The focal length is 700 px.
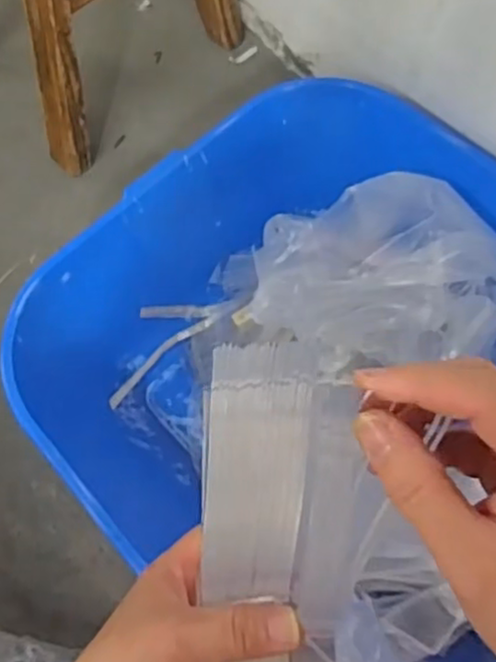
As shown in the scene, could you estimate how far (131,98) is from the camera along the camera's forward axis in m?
0.947

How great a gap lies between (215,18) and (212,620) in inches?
31.40

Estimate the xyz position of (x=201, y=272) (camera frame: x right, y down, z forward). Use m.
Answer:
(-0.055, -0.070, 0.808)

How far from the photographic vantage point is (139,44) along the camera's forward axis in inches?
38.74

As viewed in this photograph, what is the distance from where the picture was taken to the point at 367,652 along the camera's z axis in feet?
1.539

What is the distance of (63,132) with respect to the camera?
83.6 cm

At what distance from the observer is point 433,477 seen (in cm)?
25.2

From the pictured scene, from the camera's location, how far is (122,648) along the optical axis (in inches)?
12.86

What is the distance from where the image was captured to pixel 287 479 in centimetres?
30.0

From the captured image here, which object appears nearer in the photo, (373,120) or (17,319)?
(17,319)

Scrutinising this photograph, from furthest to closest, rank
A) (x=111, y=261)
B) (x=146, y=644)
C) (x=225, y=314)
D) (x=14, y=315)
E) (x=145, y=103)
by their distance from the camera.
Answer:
1. (x=145, y=103)
2. (x=225, y=314)
3. (x=111, y=261)
4. (x=14, y=315)
5. (x=146, y=644)

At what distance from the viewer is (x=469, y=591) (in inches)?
9.79

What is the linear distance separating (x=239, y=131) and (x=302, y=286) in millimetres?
198

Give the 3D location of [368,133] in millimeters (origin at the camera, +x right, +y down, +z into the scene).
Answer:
(138, -228, 787)

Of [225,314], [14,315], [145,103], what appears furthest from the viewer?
[145,103]

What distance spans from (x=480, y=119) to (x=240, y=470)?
0.576 metres

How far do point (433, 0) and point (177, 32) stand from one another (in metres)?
0.445

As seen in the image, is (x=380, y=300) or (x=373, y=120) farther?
(x=373, y=120)

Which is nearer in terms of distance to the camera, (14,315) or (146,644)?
(146,644)

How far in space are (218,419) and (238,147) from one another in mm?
520

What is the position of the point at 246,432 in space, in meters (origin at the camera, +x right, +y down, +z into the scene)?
(-0.002, 0.038, 0.291)

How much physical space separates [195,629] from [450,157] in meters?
0.574

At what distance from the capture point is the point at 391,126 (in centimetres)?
76.7
